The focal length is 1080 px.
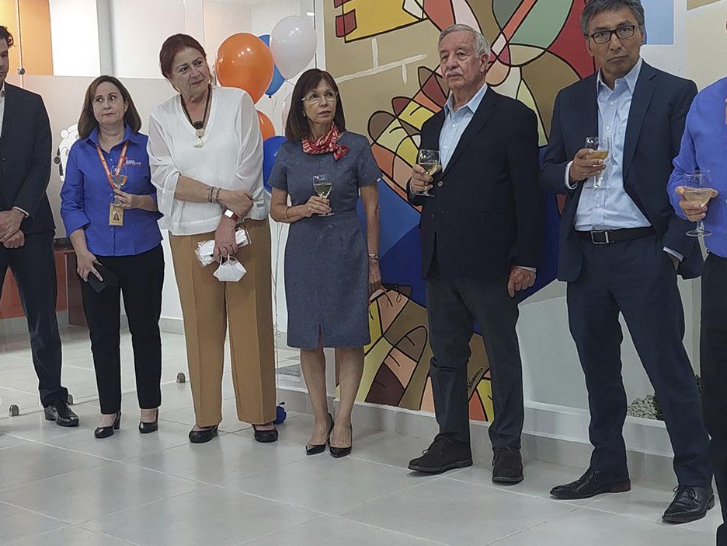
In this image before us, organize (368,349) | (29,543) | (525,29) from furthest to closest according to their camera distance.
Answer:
(368,349)
(525,29)
(29,543)

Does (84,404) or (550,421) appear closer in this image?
(550,421)

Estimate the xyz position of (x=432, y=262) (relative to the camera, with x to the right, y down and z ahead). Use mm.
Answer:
(287, -44, 4481)

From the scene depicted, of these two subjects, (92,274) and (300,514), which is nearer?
(300,514)

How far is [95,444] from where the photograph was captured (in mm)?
5239

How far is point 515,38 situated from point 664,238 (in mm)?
1306

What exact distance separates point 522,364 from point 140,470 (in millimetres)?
1732

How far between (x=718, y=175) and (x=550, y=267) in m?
1.61

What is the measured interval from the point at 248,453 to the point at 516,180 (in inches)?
70.5

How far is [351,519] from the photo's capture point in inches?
155

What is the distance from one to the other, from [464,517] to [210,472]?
127 centimetres

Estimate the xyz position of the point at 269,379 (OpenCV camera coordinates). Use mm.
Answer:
(-449, 509, 5192)

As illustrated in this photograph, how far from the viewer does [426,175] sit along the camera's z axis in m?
4.25

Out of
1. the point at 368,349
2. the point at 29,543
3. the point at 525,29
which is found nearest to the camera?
the point at 29,543

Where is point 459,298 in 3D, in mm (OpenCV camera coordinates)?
(403, 106, 4514)

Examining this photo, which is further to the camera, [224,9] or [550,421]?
[224,9]

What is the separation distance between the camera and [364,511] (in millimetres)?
4015

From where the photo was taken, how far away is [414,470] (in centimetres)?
450

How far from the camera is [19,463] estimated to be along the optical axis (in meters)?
4.94

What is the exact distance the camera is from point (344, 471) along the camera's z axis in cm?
457

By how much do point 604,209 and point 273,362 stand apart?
78.9 inches

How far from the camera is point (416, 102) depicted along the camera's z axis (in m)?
4.96

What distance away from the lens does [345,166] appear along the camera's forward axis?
4716 mm
